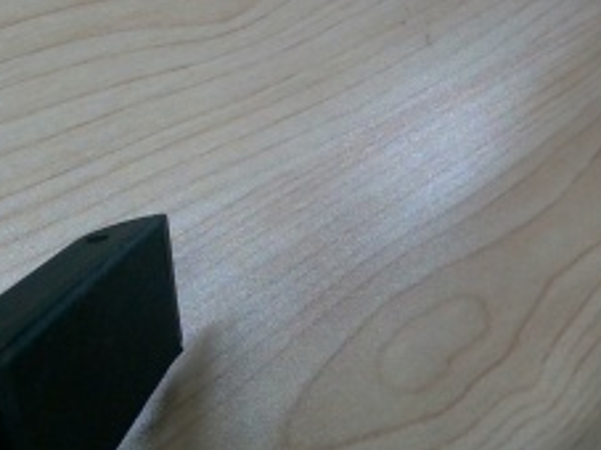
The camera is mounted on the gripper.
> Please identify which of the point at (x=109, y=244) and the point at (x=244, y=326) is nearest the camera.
point at (x=109, y=244)
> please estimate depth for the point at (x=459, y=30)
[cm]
14
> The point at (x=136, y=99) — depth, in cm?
14
